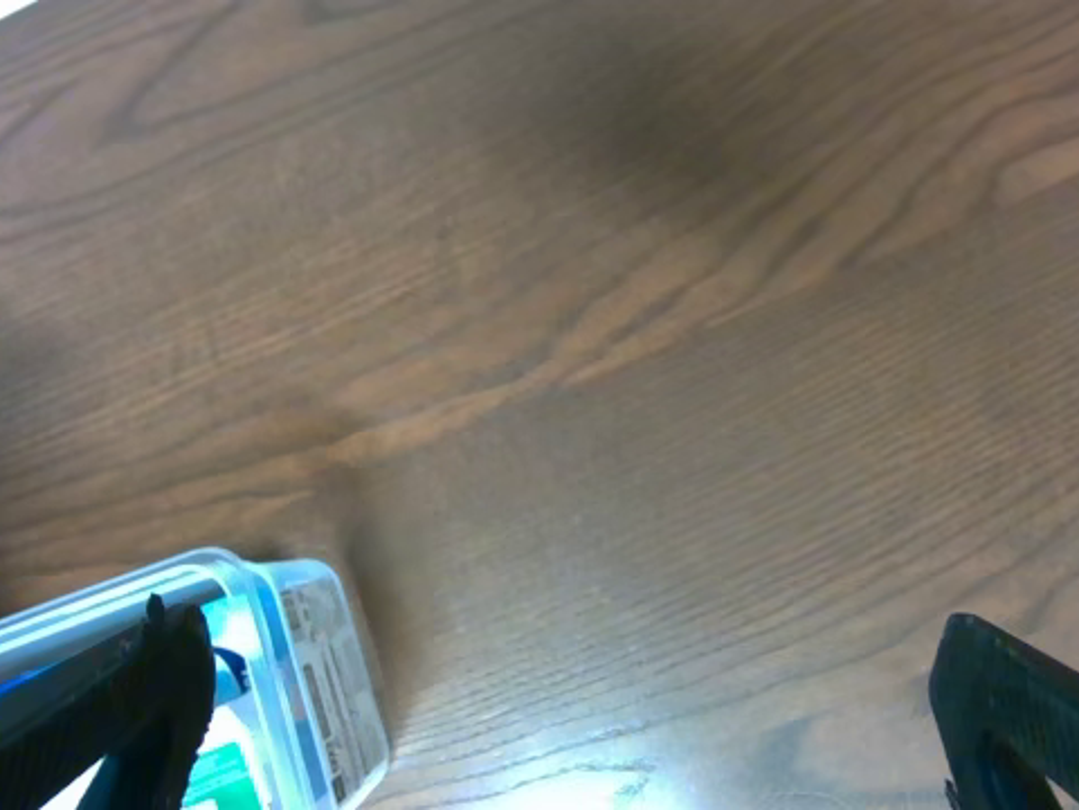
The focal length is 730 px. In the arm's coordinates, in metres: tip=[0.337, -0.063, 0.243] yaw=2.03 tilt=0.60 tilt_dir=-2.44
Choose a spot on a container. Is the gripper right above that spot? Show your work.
Container: pixel (295, 743)
Where the gripper would land: (659, 561)
Gap right in the image ~ -0.139 m
Gap up in the image ~ -0.069 m
Image right, in the arm's axes = (cos(yaw), sin(yaw)) = (cos(2.03), sin(2.03)) = (-0.443, 0.896)
Image up, in the arm's axes = (-sin(yaw), cos(yaw)) = (-0.896, -0.443)
Move = gap right * image right + gap up * image up = -0.139 * (-0.443, 0.896) + (-0.069) * (-0.896, -0.443) = (0.123, -0.094) m
New position = tip + move = (0.337, -0.063) + (0.123, -0.094) = (0.460, -0.157) m
Distance to move = sqrt(0.123**2 + (-0.094)**2) = 0.155 m
Lined up (within 0.02 m)? 0.155 >= 0.02, so no
